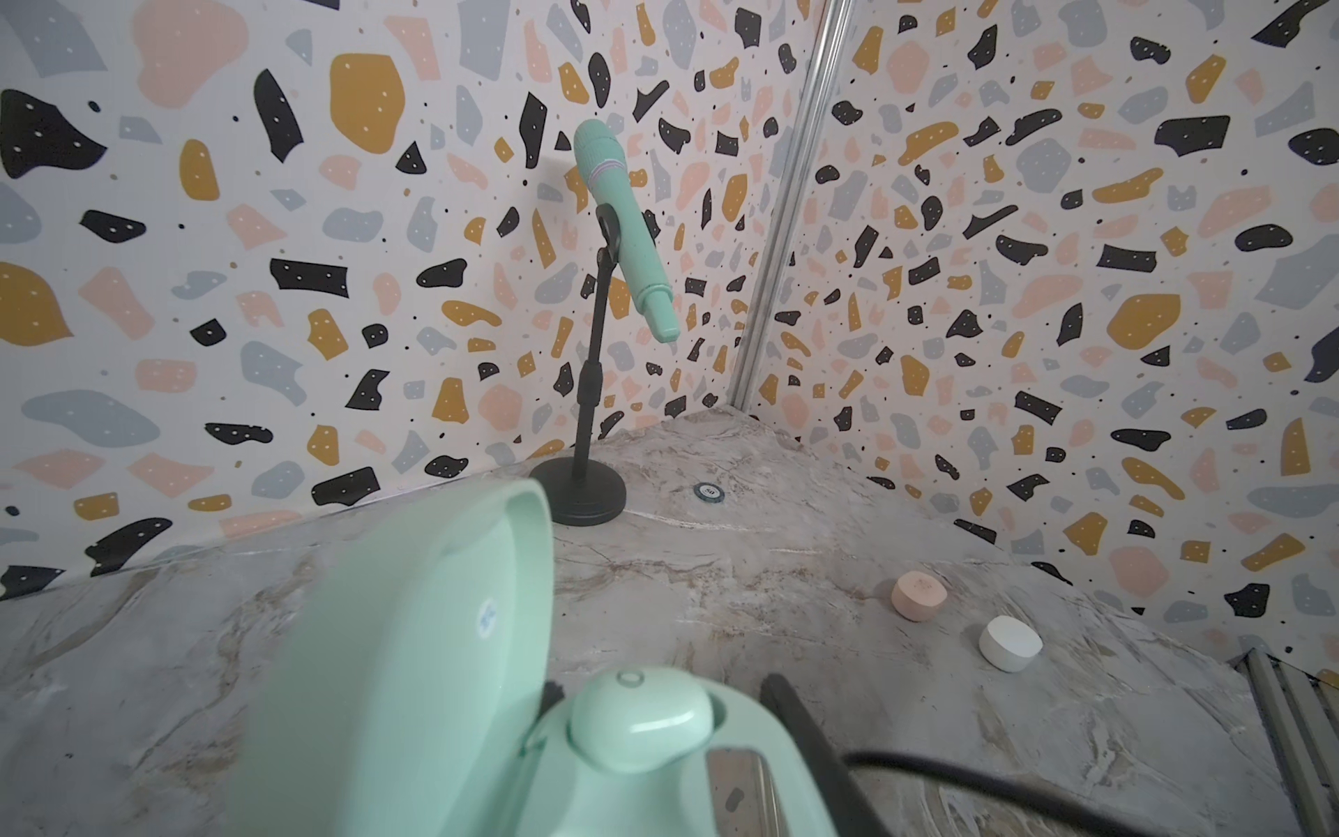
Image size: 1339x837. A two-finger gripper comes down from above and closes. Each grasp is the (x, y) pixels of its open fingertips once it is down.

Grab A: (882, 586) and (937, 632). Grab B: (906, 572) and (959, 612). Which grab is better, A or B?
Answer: A

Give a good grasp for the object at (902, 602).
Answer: [[888, 583], [944, 625]]

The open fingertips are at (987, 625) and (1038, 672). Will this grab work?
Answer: Yes

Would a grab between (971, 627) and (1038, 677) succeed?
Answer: Yes

